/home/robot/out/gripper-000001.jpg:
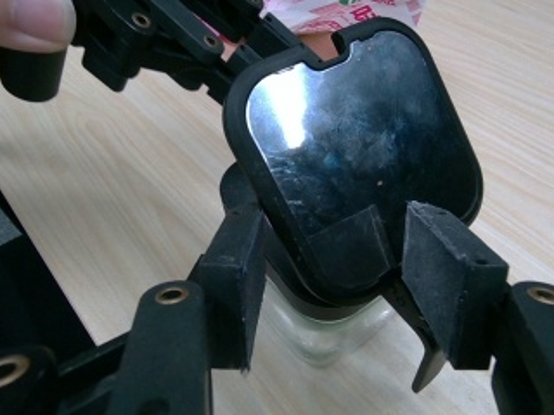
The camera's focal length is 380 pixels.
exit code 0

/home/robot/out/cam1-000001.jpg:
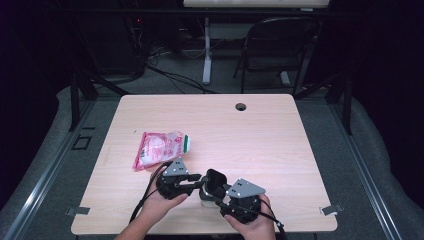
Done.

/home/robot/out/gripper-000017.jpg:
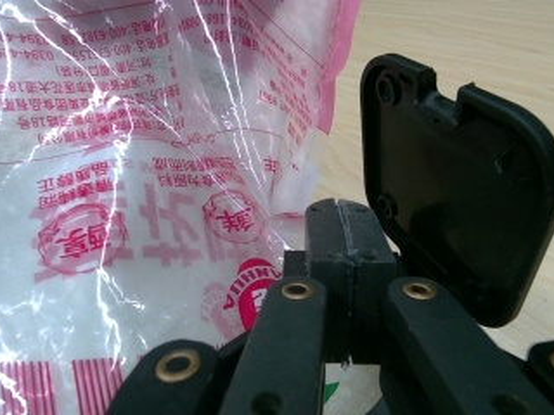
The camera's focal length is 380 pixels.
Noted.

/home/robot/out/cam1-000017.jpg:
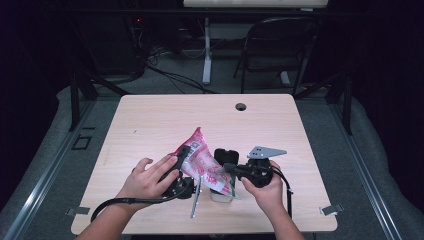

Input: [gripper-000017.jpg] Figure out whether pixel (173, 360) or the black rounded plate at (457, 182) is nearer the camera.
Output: Should be pixel (173, 360).
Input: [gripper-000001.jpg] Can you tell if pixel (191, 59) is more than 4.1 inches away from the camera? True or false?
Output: True.
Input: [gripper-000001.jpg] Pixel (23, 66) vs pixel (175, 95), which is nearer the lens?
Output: Pixel (23, 66) sits closer.
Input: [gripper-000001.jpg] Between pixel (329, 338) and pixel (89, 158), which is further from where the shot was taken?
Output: Pixel (89, 158).
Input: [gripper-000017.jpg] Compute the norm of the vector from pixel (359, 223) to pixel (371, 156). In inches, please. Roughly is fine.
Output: Close to 2 inches.
